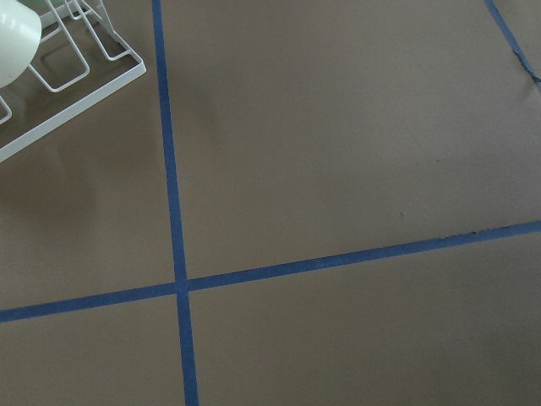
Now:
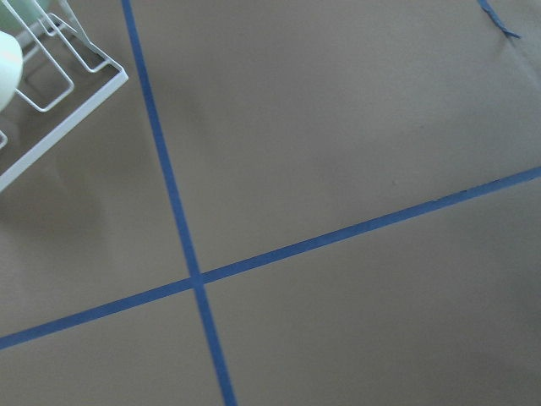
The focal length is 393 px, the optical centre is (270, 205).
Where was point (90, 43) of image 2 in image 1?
[114, 32]
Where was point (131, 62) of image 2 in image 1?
[152, 56]
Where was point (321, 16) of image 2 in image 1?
[349, 37]
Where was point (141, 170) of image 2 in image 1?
[143, 164]
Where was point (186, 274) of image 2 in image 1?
[171, 278]
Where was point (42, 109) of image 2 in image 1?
[53, 89]
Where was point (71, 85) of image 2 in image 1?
[87, 69]
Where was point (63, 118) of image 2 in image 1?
[73, 102]
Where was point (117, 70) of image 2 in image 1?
[136, 62]
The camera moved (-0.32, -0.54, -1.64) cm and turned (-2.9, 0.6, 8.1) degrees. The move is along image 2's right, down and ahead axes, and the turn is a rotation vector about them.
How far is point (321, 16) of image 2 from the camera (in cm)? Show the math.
Same point in image 1: (349, 37)
Lens distortion: small
Corrected for the turn = (349, 37) rotated by (2.9, -0.6, -8.1) degrees = (320, 4)
Shift in y = 4 - 16 = -12 px
Pixels from centre = 4 - 205 = -201 px
Depth = (focal length × move down - pixels from centre × move ahead) / shift = (393 × (-0.54) - (-201) × (-1.64)) / (-12) = (-212.22 - 329.64) / (-12) = -541.86 / (-12) = 45.2 cm
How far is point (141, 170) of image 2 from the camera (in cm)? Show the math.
Same point in image 1: (143, 164)
Lens distortion: small
Corrected for the turn = (143, 164) rotated by (2.9, -0.6, -8.1) degrees = (132, 162)
Shift in x = 132 - 141 = -9 px, too small to triangulate
Depth ≈ 39.0 cm
